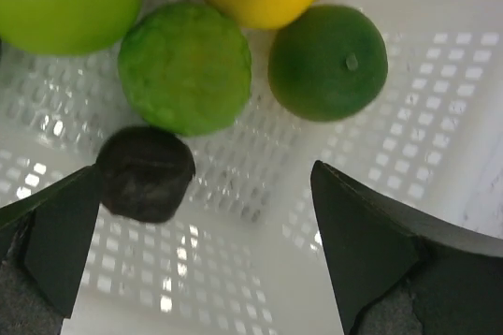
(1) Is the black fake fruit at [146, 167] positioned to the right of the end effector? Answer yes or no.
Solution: no
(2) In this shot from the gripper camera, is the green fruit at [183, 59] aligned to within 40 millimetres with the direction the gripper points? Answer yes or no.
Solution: yes
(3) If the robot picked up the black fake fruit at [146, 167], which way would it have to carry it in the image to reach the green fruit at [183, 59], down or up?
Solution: up
